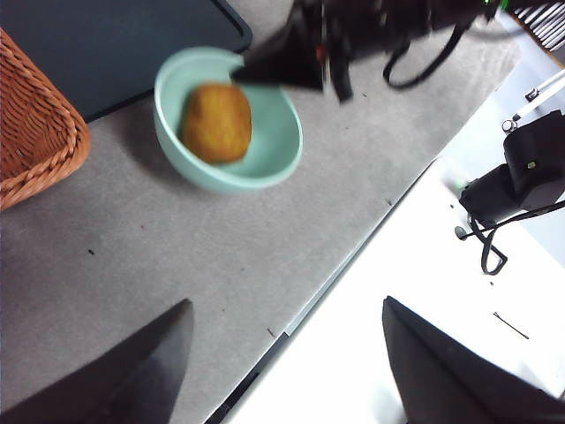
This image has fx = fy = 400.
Input: quick check: the bowl at (273, 140) left or right of the tool tip
Output: Should be left.
Input: relative position of the golden fruit at (216, 123) wrt fingertips in gripper coords
Output: 6.3 centimeters left, 2.3 centimeters up and 24.3 centimeters forward from the fingertips.
Input: What distance along the pointing axis separates the jaws from the bowl at (273, 140)?
Output: 28.9 centimeters ahead.
